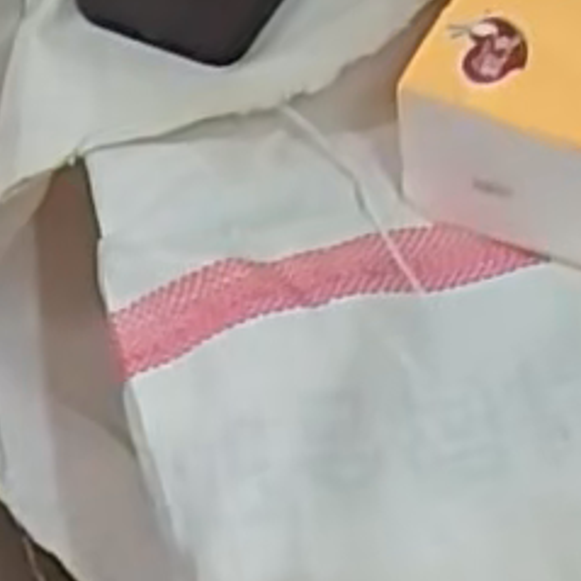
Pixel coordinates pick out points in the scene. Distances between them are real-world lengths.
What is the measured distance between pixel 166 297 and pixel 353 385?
7.8cm

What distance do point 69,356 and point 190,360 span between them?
0.30 meters

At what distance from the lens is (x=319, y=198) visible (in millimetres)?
516

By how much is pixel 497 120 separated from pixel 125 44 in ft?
0.63

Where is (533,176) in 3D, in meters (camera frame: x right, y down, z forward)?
(0.084, -0.040, 0.473)

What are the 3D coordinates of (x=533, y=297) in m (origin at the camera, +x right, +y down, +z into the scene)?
(0.087, 0.003, 0.494)

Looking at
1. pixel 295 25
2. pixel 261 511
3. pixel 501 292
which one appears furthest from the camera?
pixel 295 25

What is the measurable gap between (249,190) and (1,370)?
30.5cm

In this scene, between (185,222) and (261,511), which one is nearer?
(261,511)

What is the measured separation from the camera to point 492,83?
1.539 ft

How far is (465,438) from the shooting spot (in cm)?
46.8

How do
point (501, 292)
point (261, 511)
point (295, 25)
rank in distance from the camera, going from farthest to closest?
point (295, 25), point (501, 292), point (261, 511)

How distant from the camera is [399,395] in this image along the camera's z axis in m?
0.47

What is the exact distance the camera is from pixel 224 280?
1.607 ft

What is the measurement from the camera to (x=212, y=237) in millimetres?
508

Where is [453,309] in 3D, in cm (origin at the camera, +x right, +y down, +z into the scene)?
(5.8, 0.7, 49.4)

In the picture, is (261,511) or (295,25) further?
(295,25)

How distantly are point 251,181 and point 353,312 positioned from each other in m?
0.07

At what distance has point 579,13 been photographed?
1.581ft

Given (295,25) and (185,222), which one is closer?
(185,222)

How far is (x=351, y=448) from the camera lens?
45.7 cm

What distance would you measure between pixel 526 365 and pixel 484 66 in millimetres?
105

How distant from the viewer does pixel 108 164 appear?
54.6cm
